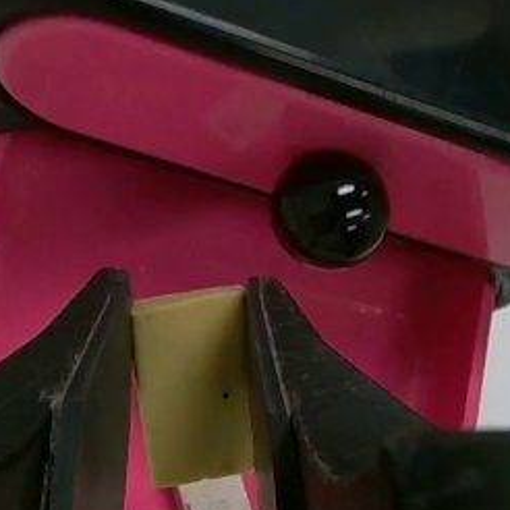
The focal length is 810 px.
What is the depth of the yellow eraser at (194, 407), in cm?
15.0
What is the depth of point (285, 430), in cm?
8.2
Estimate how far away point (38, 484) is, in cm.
7.3
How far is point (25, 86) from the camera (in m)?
0.195
